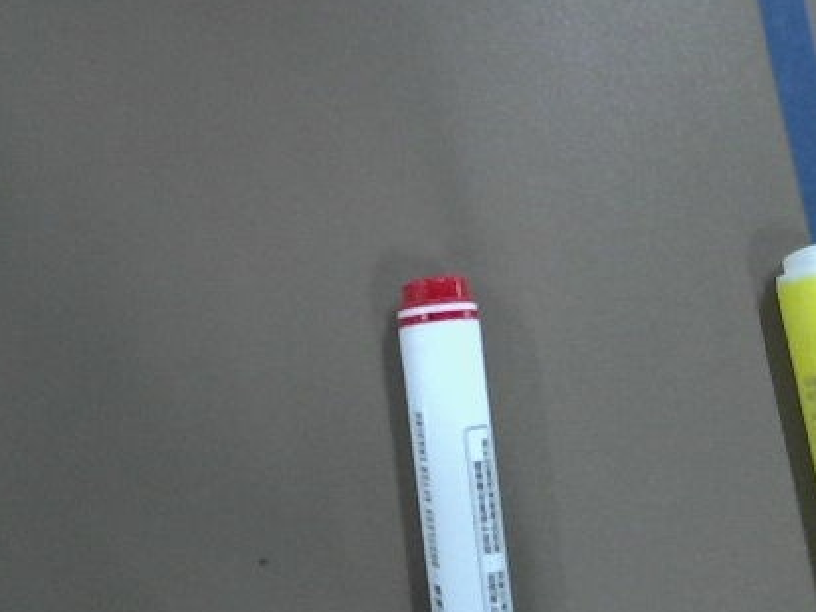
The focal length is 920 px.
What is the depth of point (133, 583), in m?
0.18
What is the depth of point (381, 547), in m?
0.18
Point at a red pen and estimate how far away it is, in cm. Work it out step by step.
Location: (462, 561)
Edges: (425, 553), (505, 543)
Size in pixels = √((505 - 425)² + (553 - 543)²) = 81 px
True size ≈ 1.5 cm
Depth = focal length × true size / size in pixels = 920 × 1.5 / 81 = 17.0 cm
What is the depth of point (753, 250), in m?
0.19
